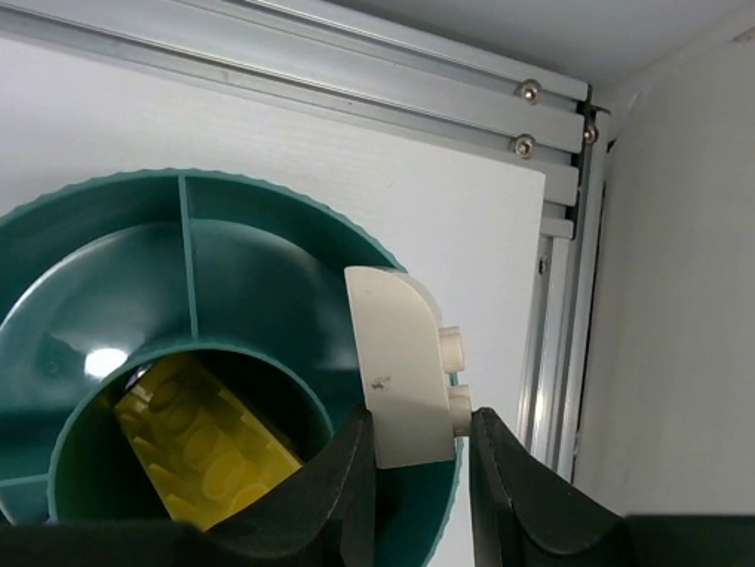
(1) Suppose the picture is shown in a mirror. Does the yellow lego seen at (x=211, y=459) then appear on the left?
(A) no
(B) yes
Solution: A
(2) Say the round teal tub seen at (x=119, y=272) is blown rightward. Does it drift toward the edge or the middle of the image?
(A) the middle
(B) the edge
Solution: A
